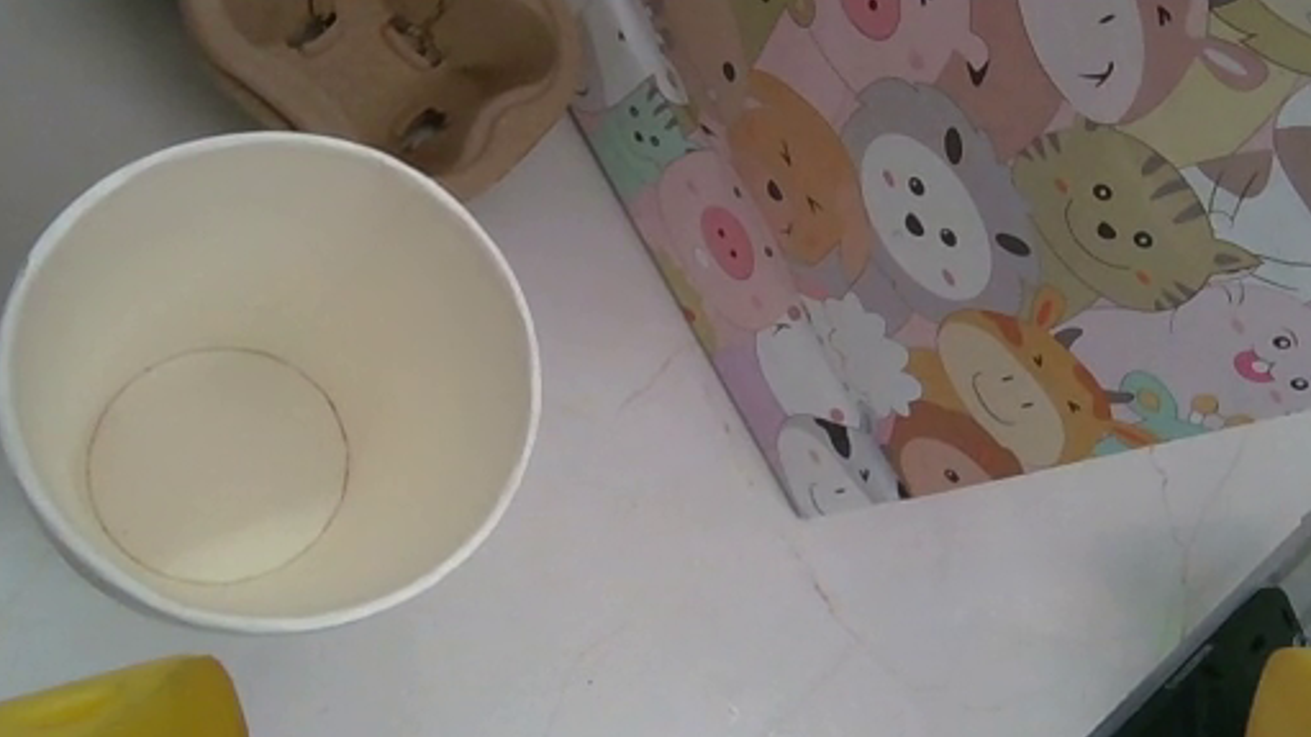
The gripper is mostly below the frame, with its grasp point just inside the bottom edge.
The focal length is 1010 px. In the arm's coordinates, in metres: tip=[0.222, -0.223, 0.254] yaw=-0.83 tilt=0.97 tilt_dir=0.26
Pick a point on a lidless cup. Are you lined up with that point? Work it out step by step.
Lidless cup: pixel (265, 383)
Where the gripper would land if lowered vertically: (267, 720)
Gap right in the picture ≈ -0.020 m
Gap up in the picture ≈ 0.083 m
Picture right, in the arm's axes = (cos(yaw), sin(yaw)) = (cos(-0.83), sin(-0.83)) = (0.675, -0.738)
Picture up, in the arm's axes = (-sin(yaw), cos(yaw)) = (0.738, 0.675)
Move = gap right * picture right + gap up * picture up = -0.020 * (0.675, -0.738) + 0.083 * (0.738, 0.675) = (0.048, 0.071) m
Target = tip + move = (0.222, -0.223) + (0.048, 0.071) = (0.270, -0.152) m
Length of the move = sqrt(0.048^2 + 0.071^2) = 0.086 m
Lined up (within 0.02 m)? 0.086 >= 0.02, so no
